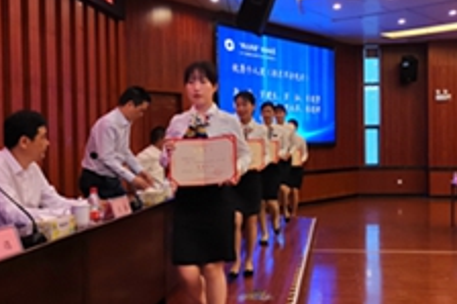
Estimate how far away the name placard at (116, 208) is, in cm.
317.0
